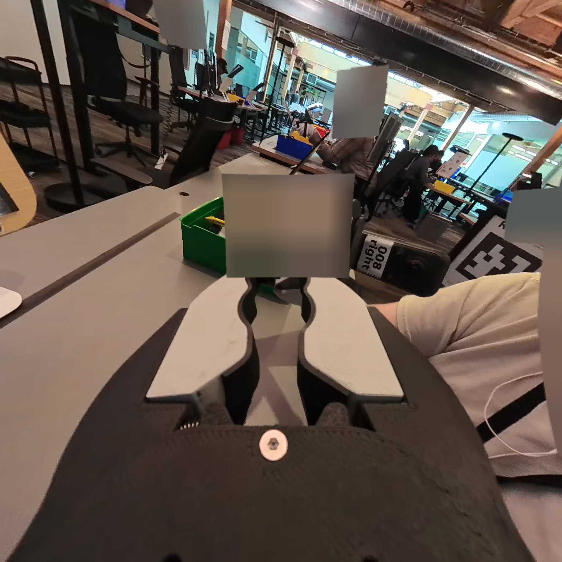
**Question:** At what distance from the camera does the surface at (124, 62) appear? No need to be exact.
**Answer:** Roughly 4.1 m

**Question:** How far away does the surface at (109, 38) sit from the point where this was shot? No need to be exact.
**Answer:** Roughly 2.1 m

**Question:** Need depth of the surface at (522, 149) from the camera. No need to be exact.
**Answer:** Roughly 4.9 m

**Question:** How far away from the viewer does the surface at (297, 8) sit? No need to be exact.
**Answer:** Roughly 4.6 m

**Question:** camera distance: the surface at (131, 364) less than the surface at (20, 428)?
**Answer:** Yes

